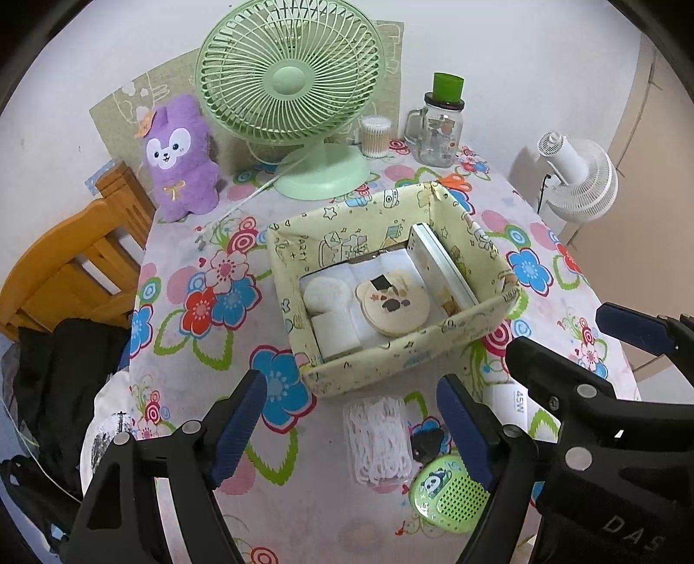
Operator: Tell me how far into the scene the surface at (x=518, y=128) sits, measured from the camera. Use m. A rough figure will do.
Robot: roughly 0.54m
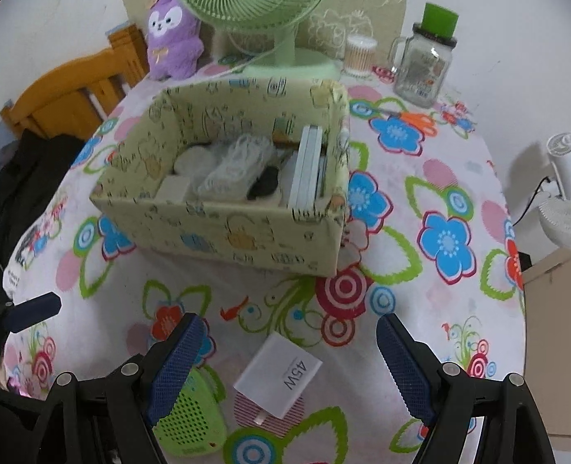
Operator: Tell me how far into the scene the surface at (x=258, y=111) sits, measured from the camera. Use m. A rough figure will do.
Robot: roughly 0.24m
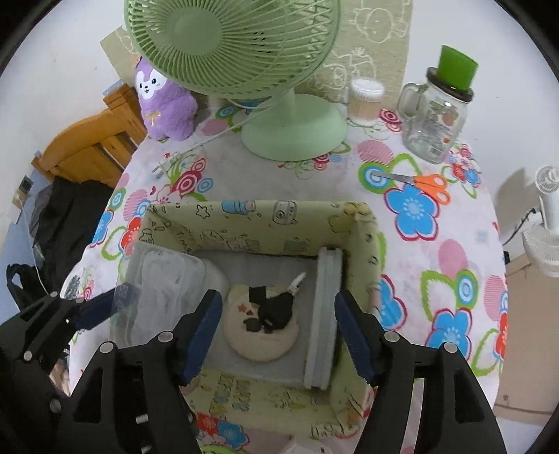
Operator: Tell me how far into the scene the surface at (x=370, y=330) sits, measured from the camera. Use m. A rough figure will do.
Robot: roughly 0.08m
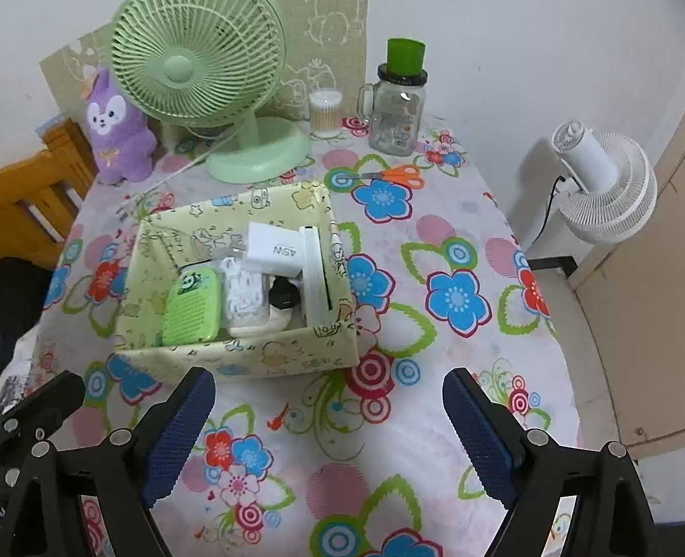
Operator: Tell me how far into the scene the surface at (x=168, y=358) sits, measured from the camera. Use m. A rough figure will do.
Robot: roughly 0.21m
